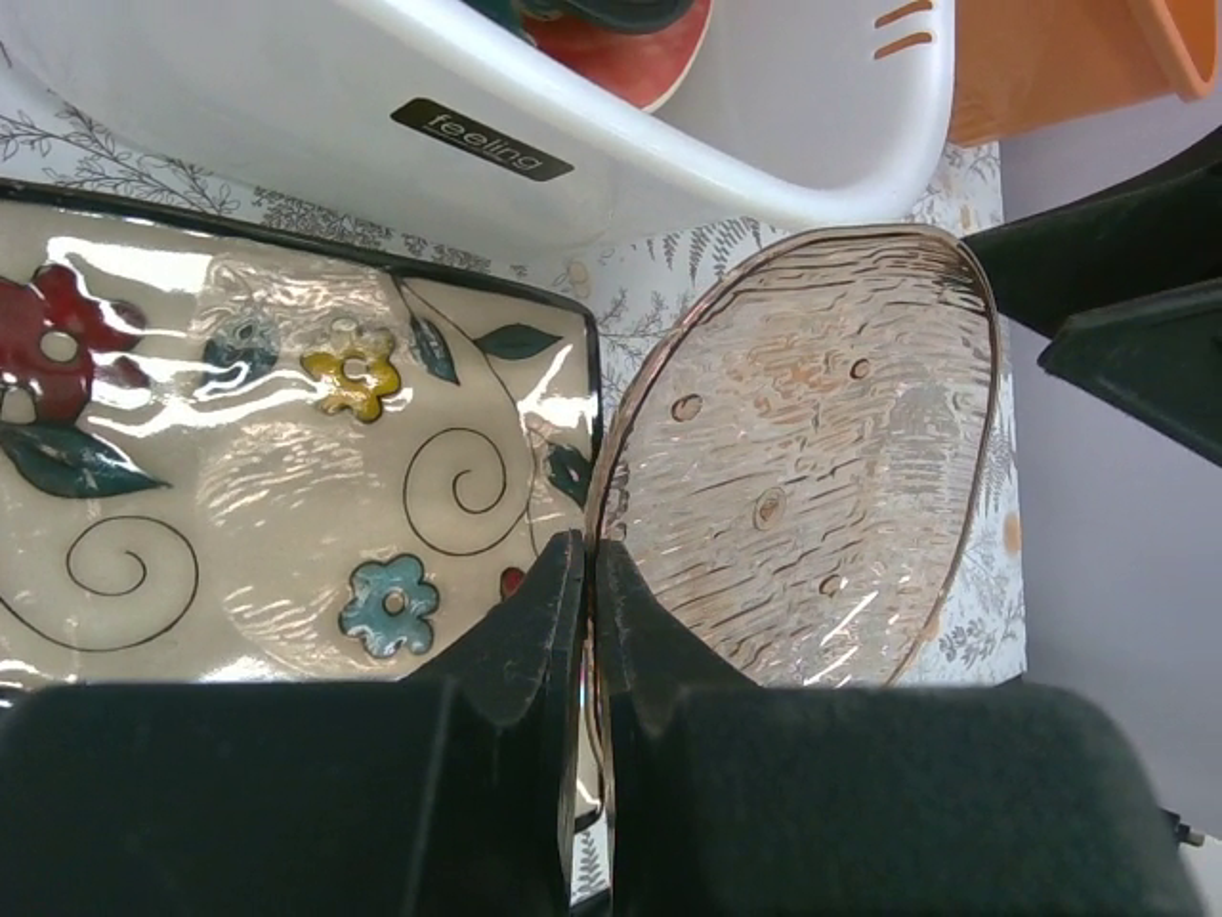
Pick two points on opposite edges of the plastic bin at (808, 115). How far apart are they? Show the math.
Physical size ≈ 24.4 cm
Opposite edges: (113, 128), (946, 128)
Size in the image = 946 − 113 = 833 px
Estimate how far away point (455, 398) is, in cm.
27.4
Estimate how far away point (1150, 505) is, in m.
0.636
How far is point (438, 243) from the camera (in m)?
0.274
